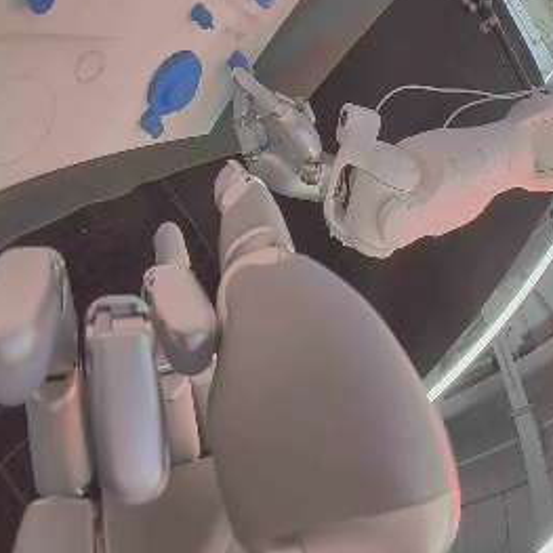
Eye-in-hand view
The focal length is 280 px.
sensor-to-point (x=331, y=13) distance: 39.5 cm
farthest of point (x=87, y=91) and point (x=400, y=297): Point (x=400, y=297)
distance camera to point (x=186, y=194): 83.5 cm
nearer to lens (point (x=261, y=57) / point (x=427, y=36)): Point (x=261, y=57)
distance from camera to point (x=305, y=15): 34.5 cm
measured distance point (x=427, y=36) to point (x=186, y=194): 79.7 cm
